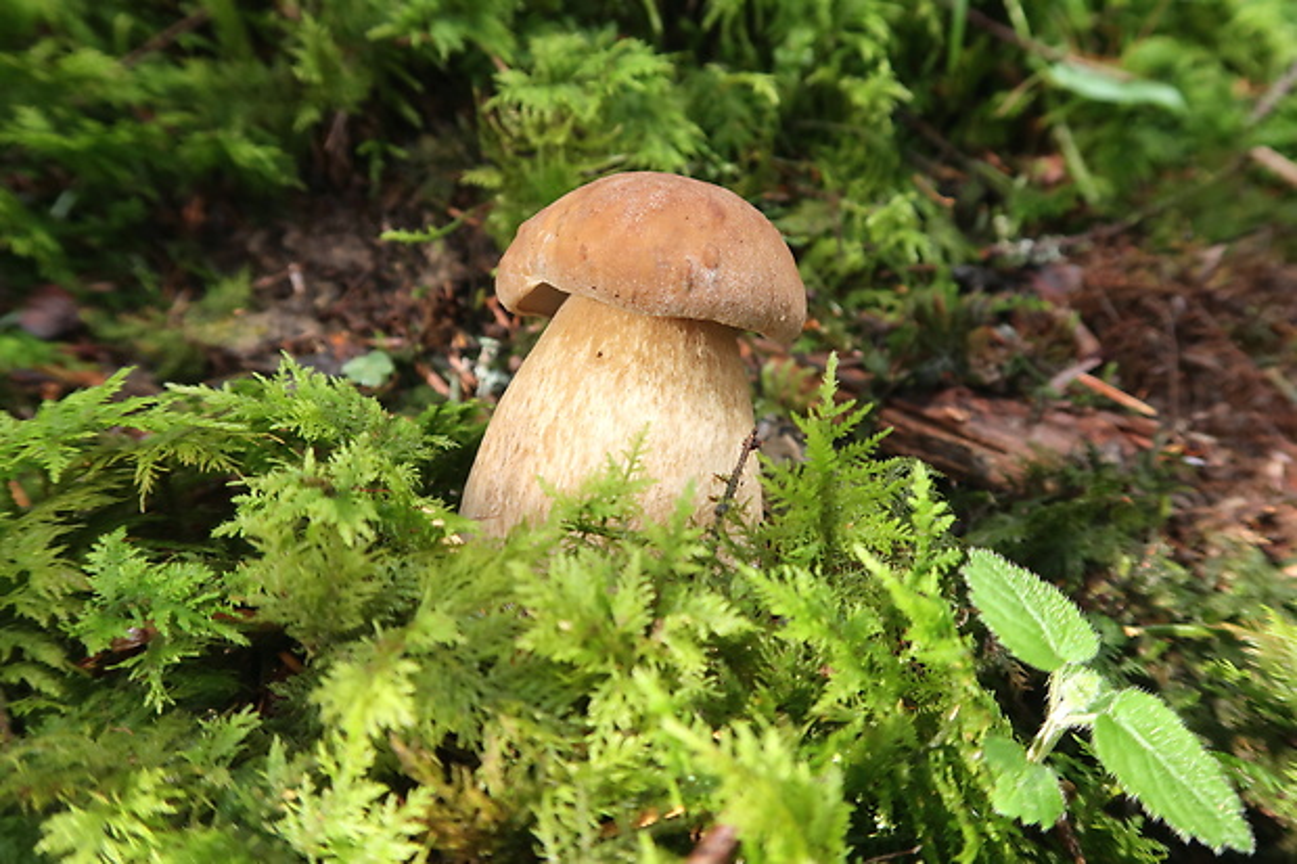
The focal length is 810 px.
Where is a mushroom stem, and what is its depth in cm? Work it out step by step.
Pixel: (613, 408)
Edge pixels: (480, 450), (747, 383)
Apparent size = √((747 − 480)² + (450 − 383)²) = 275 px
Physical size ≈ 7.5 cm
Depth = focal length × physical size / apparent size = 810 × 7.5 / 275 = 22.1 cm
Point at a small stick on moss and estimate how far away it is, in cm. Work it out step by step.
Pixel: (737, 475)
Edge pixels: (714, 526), (756, 427)
Apparent size = √((756 − 714)² + (526 − 427)²) = 108 px
Physical size ≈ 2.7 cm
Depth = focal length × physical size / apparent size = 810 × 2.7 / 108 = 20.2 cm
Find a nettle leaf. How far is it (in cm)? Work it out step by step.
Pixel: (1170, 770)
Edge pixels: (1107, 708), (1245, 850)
Apparent size = √((1245 − 1107)² + (850 − 708)²) = 198 px
Physical size ≈ 3.5 cm
Depth = focal length × physical size / apparent size = 810 × 3.5 / 198 = 14.3 cm
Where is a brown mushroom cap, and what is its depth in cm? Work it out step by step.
Pixel: (657, 256)
Edge pixels: (513, 241), (795, 270)
Apparent size = √((795 − 513)² + (270 − 241)²) = 283 px
Physical size ≈ 7.0 cm
Depth = focal length × physical size / apparent size = 810 × 7.0 / 283 = 20.0 cm
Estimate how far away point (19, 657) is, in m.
0.16
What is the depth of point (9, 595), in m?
0.16
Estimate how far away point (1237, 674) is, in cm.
19.0
